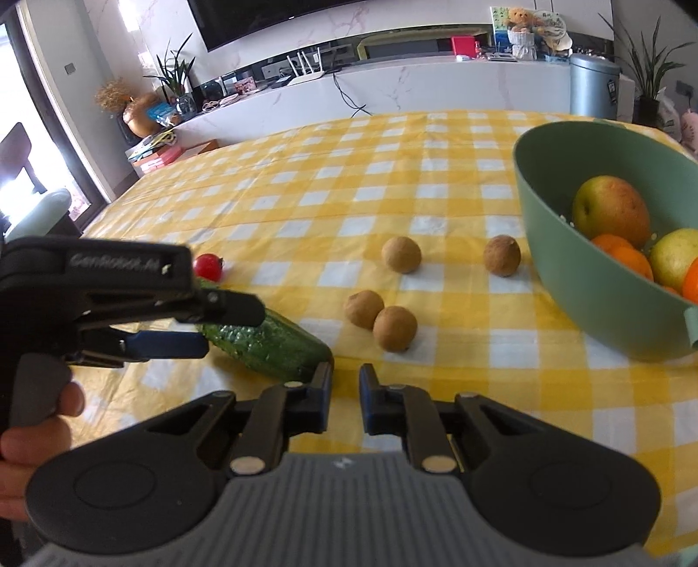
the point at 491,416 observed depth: 0.08m
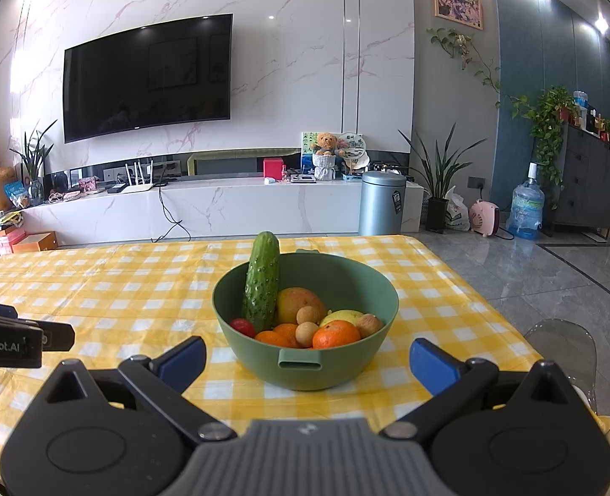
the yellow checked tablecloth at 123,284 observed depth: 0.49m
